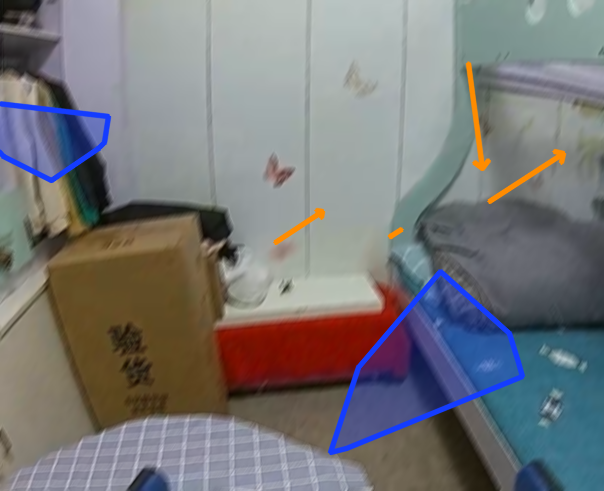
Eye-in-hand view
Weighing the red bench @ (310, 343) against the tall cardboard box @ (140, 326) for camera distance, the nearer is the tall cardboard box.
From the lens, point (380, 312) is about 5.7 ft away.
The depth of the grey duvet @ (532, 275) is 4.5 ft.
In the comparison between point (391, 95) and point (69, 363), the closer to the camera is point (69, 363).
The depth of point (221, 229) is 5.8 ft.
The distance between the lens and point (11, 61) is 4.6 ft.
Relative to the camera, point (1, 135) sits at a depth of 3.8 ft.
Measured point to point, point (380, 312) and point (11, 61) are 6.1 ft apart.
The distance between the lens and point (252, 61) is 5.7 ft.
